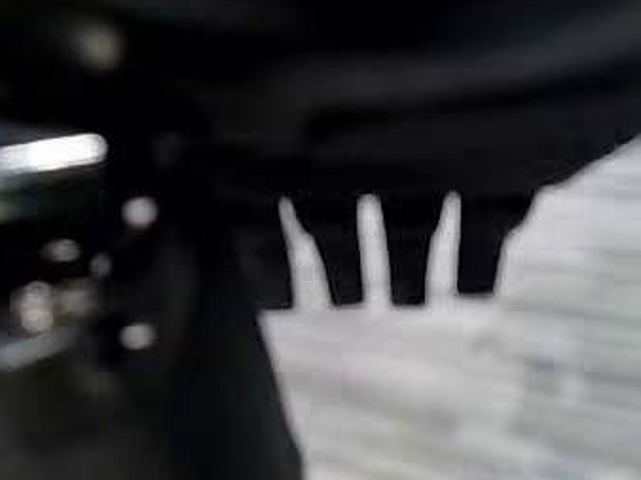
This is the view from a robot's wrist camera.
Question: Camera-to-spot at [133, 6] range?
(1) 0.10 metres
(2) 0.05 metres
(3) 0.02 metres
Answer: (2) 0.05 metres

Question: Estimate the camera's range to the spot at [423, 179].
(1) 0.07 metres
(2) 0.02 metres
(3) 0.04 metres
(4) 0.01 metres
Answer: (1) 0.07 metres

Question: How far is the spot at [236, 251] from where the picture was taken?
(1) 0.02 metres
(2) 0.15 metres
(3) 0.03 metres
(4) 0.07 metres
Answer: (4) 0.07 metres

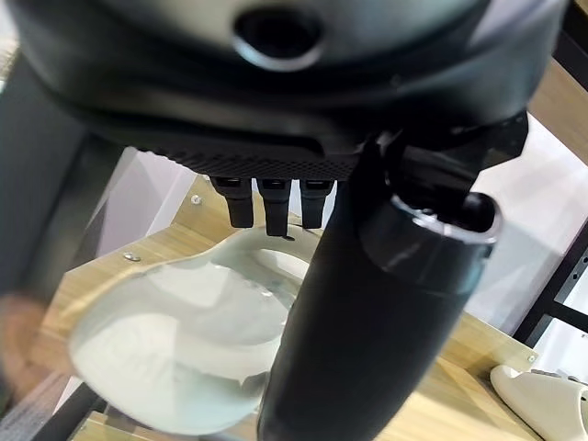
Question: Camera-to-spot at [271, 152] range?
(1) 0.21 metres
(2) 0.04 metres
(3) 0.06 metres
(4) 0.12 metres
Answer: (3) 0.06 metres

Question: Estimate the camera's range to the spot at [379, 379].
(1) 0.14 metres
(2) 0.07 metres
Answer: (2) 0.07 metres

Question: How far is the spot at [564, 423] from where the picture was taken?
(1) 0.53 metres
(2) 0.31 metres
Answer: (2) 0.31 metres

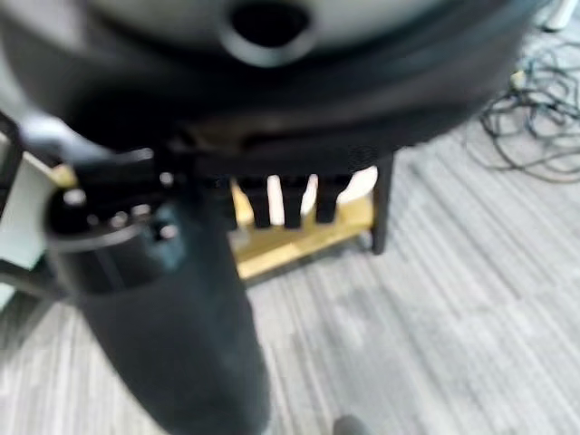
Question: Camera-to-spot at [137, 408] range?
(1) 0.19 metres
(2) 0.33 metres
(3) 0.59 metres
(4) 0.11 metres
Answer: (3) 0.59 metres

Question: Estimate the camera's range to the spot at [373, 401].
(1) 0.22 metres
(2) 0.33 metres
(3) 0.49 metres
(4) 0.72 metres
Answer: (3) 0.49 metres

Question: How far is the spot at [160, 414] from where the picture was taken?
(1) 0.04 metres
(2) 0.08 metres
Answer: (2) 0.08 metres

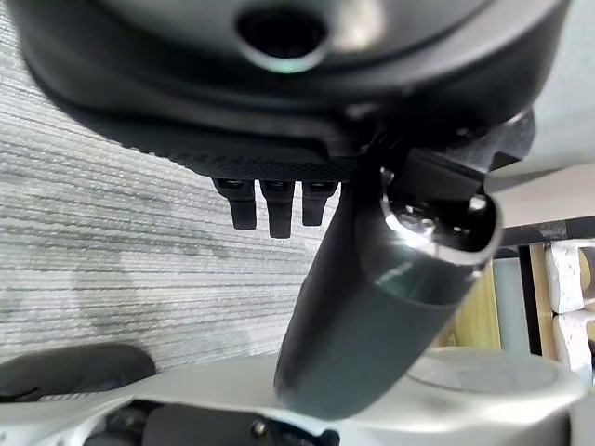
Question: Camera-to-spot at [453, 254] range?
(1) 0.01 metres
(2) 0.03 metres
(3) 0.05 metres
(4) 0.02 metres
Answer: (3) 0.05 metres

Question: Estimate the camera's range to the spot at [480, 407].
(1) 0.19 metres
(2) 0.12 metres
Answer: (2) 0.12 metres

Question: How far is the spot at [240, 188] from where the picture was taken?
(1) 0.13 metres
(2) 0.06 metres
Answer: (1) 0.13 metres

